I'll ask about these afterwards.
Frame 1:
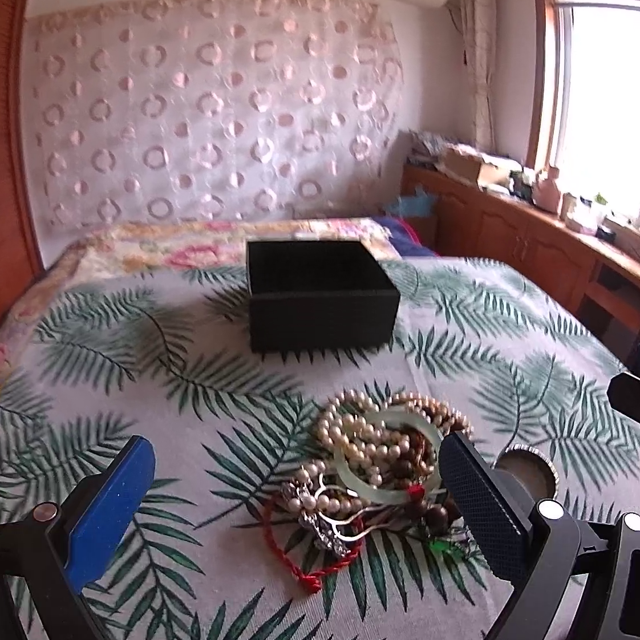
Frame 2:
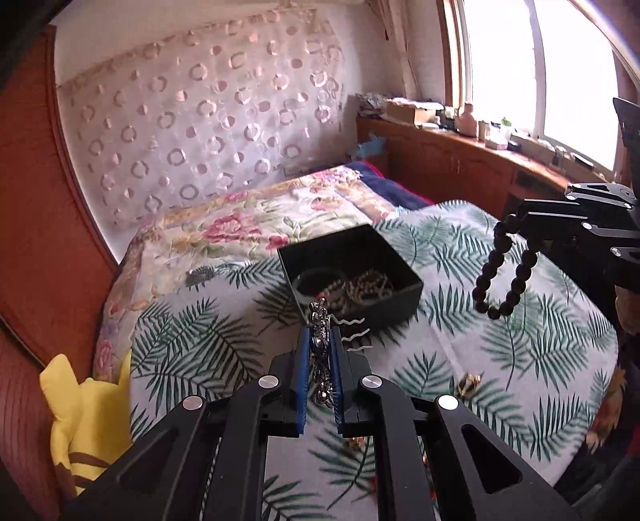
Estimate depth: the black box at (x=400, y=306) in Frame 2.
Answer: 24.6 cm
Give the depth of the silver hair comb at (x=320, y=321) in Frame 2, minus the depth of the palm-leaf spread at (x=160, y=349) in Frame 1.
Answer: -17.2 cm
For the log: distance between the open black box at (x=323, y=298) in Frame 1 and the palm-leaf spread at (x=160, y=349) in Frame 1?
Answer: 15.3 cm
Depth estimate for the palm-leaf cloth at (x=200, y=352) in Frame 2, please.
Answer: 26.5 cm
